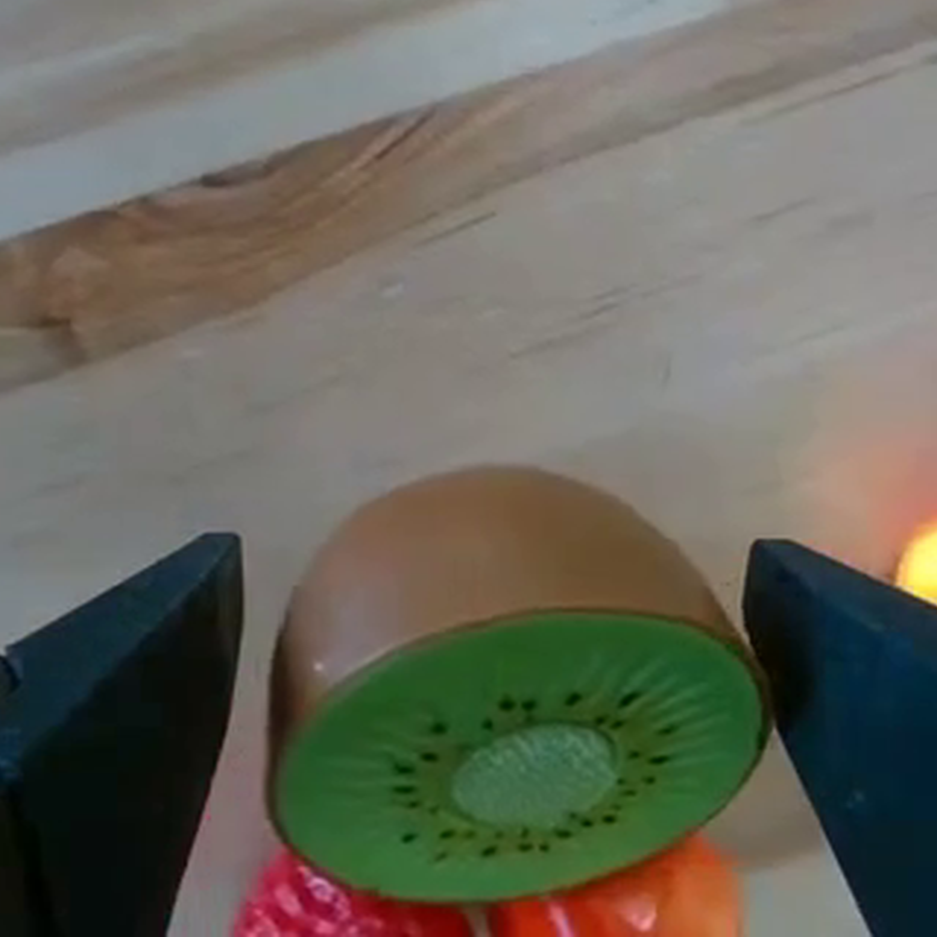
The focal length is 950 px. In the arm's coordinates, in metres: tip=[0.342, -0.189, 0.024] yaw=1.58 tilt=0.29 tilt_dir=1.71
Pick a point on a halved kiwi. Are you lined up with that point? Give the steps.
Halved kiwi: at (525, 718)
Spot straight below the gripper: (491, 582)
Gap right in the image ≈ -0.006 m, ignoring height (the point only appears right of the landing spot because of the viewpoint)
Gap up in the image ≈ -0.002 m
Image right, in the arm's axes = (cos(yaw), sin(yaw)) = (cos(1.58), sin(1.58)) = (-0.009, 1.000)
Image up, in the arm's axes = (-sin(yaw), cos(yaw)) = (-1.000, -0.009)
Move = gap right × image right + gap up × image up = -0.006 × (-0.009, 1.000) + (-0.002) × (-1.000, -0.009) = (0.002, -0.006) m
Target = tip + move = (0.342, -0.189) + (0.002, -0.006) = (0.344, -0.195) m
Length of the move = √(0.002² + (-0.006)²) = 0.006 m
Lined up (within 0.02 m)? 0.006 < 0.02, so yes
